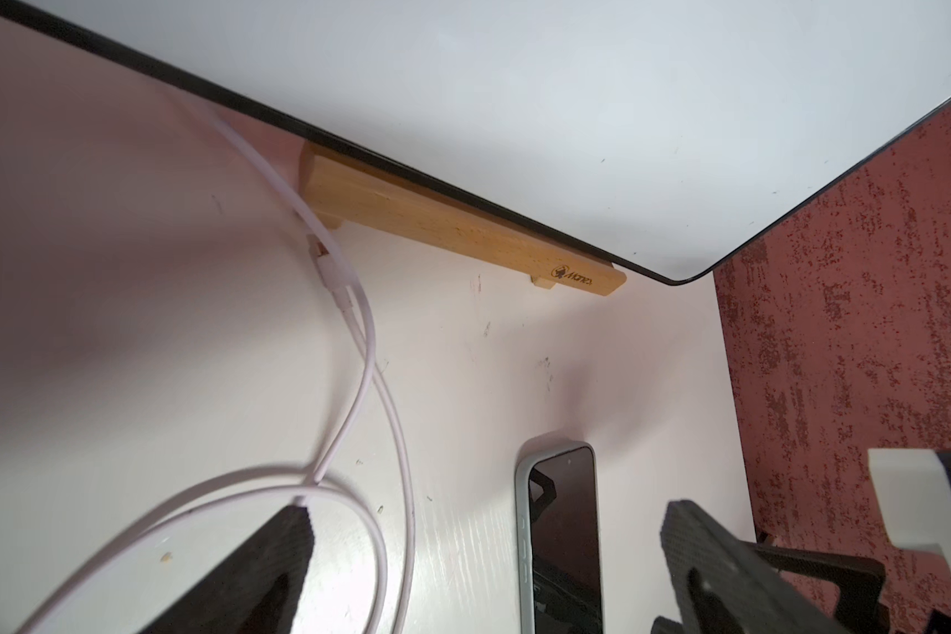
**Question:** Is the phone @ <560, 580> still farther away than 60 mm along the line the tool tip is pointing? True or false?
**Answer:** True.

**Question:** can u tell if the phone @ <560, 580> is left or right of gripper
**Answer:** Right.

